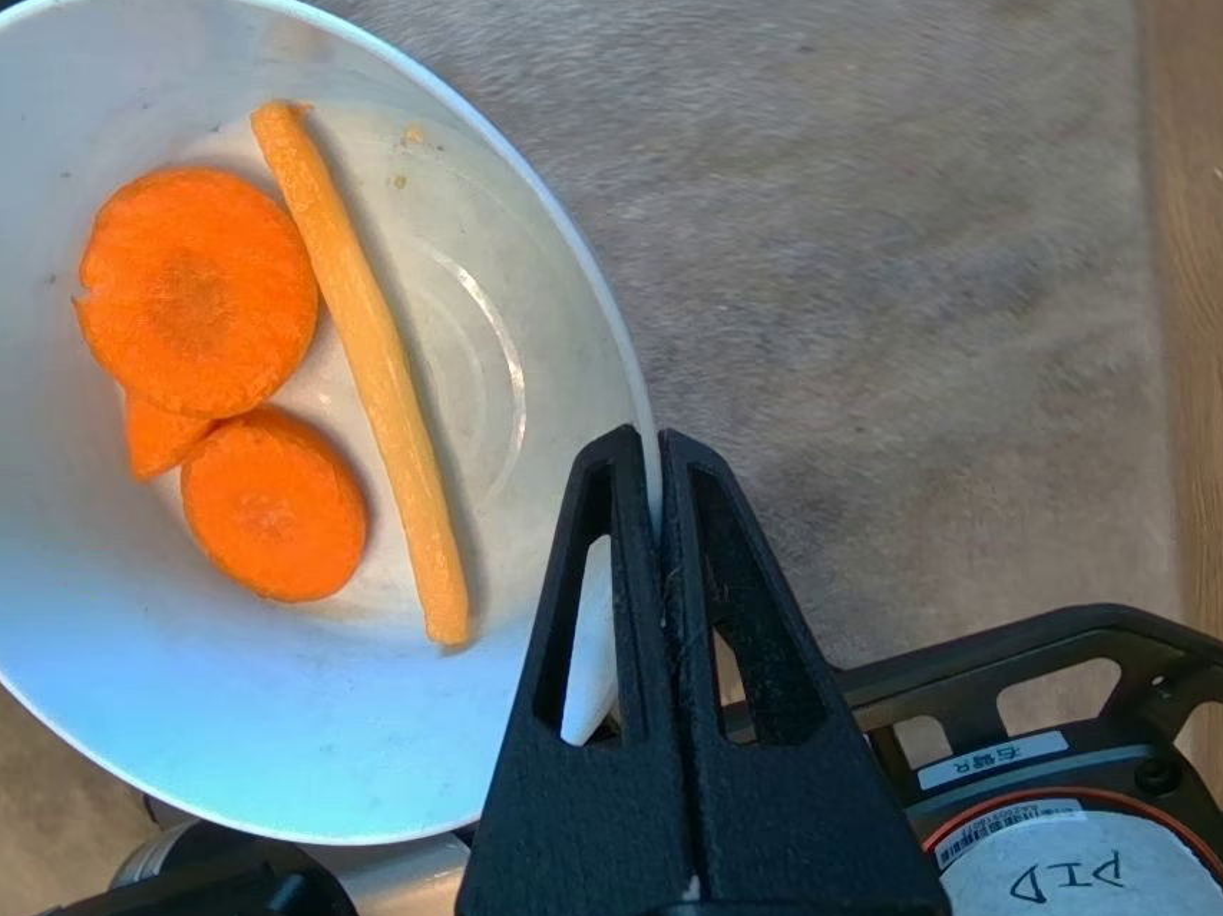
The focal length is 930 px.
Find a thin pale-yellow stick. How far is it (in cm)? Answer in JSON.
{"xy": [339, 263], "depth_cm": 14.4}
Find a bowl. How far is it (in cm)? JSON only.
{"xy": [288, 718], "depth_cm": 16.0}
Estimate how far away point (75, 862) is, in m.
1.023
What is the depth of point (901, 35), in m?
0.665
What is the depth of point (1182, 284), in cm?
69.9
